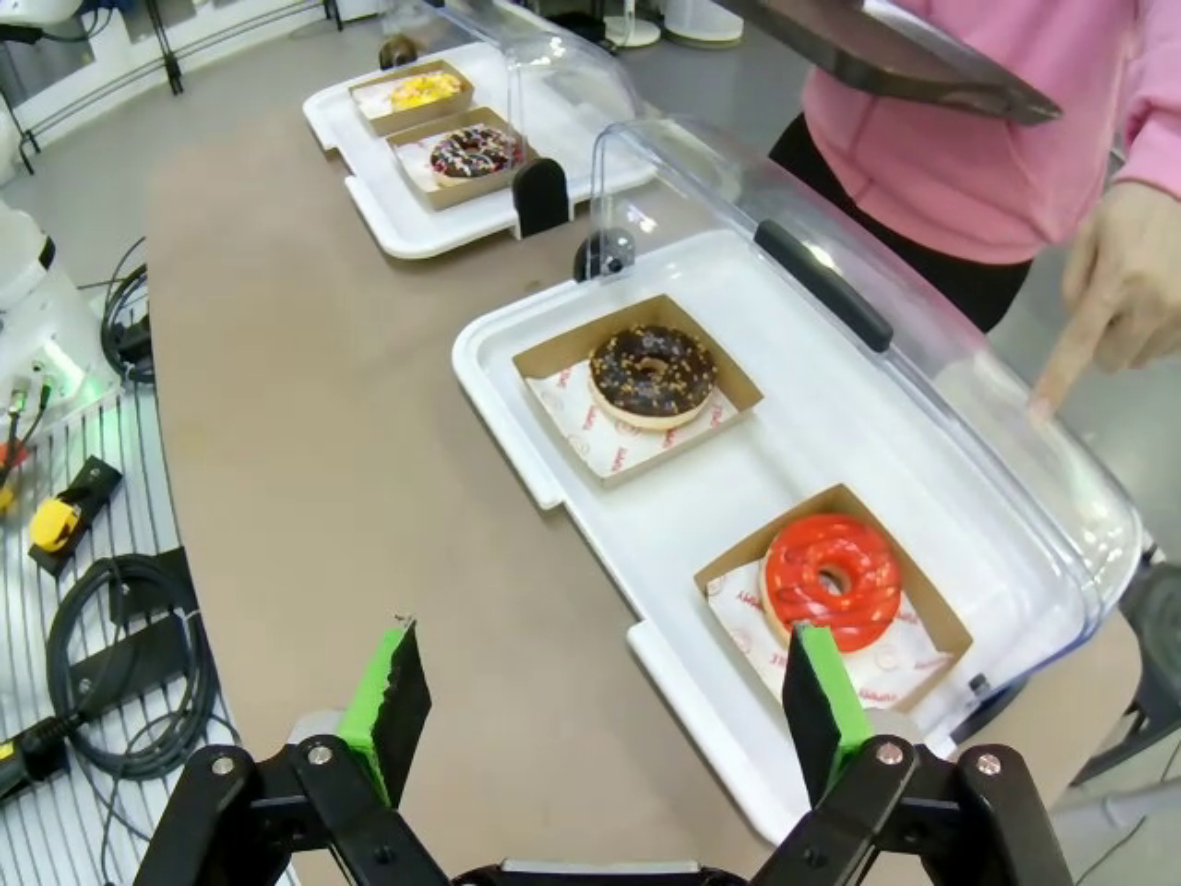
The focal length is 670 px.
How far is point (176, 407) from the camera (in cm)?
52.1
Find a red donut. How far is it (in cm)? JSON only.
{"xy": [831, 578], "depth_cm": 41.7}
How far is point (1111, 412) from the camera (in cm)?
166.0
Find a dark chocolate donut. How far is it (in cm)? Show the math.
Pixel: (650, 370)
Edges: (591, 371), (715, 371)
Apparent size = 715 - 591 = 124 px
Physical size ~ 9.2 cm
Distance = focal length * physical size / apparent size = 670 * 9.2 / 124 = 49.7 cm
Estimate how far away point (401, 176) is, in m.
0.69
